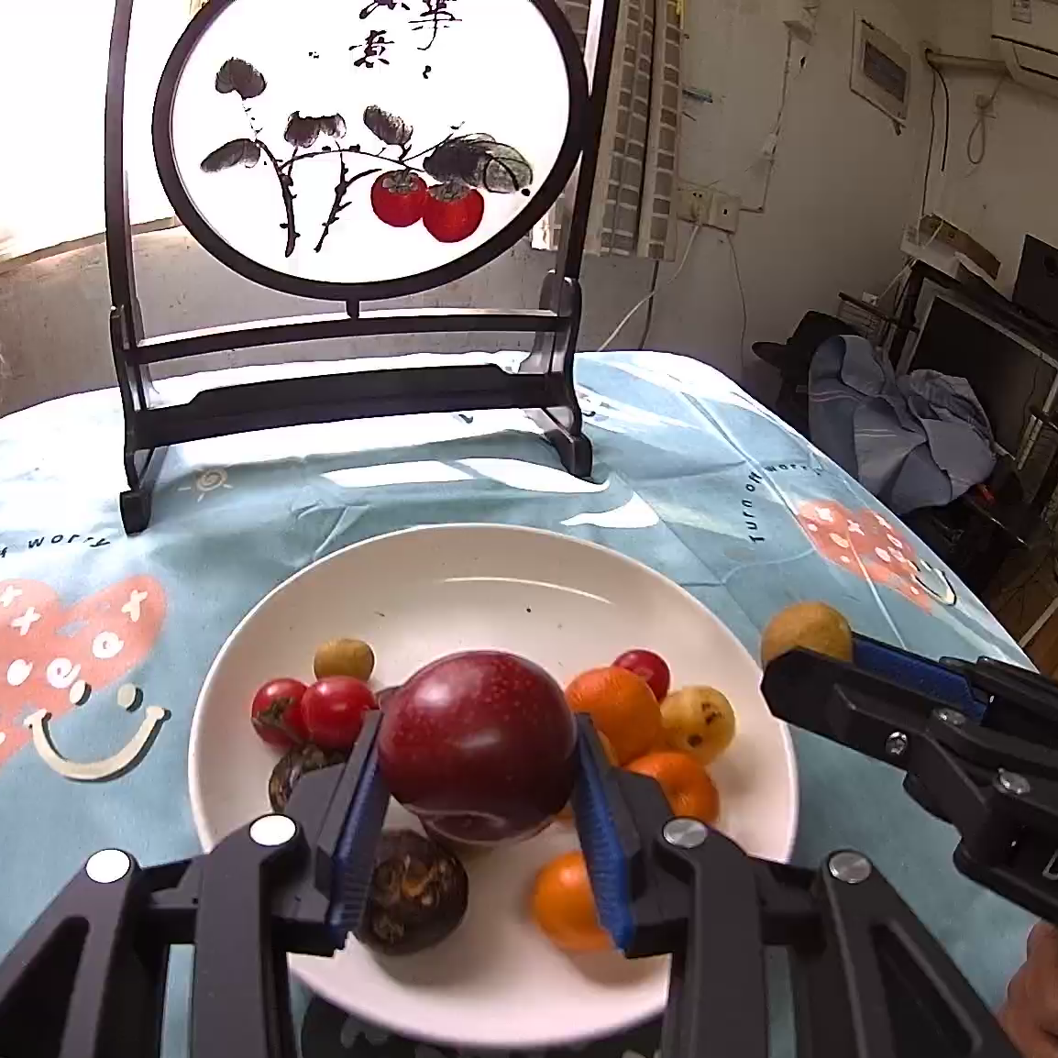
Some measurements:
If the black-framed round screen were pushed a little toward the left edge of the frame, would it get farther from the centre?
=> yes
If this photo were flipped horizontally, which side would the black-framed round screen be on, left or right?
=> right
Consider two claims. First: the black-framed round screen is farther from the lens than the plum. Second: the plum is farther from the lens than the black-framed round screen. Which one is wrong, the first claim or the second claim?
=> the second claim
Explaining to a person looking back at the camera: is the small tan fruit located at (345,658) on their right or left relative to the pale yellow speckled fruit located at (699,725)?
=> right
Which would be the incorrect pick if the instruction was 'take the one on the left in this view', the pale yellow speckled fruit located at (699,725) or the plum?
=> the pale yellow speckled fruit
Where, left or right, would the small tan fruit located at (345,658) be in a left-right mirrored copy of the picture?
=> right
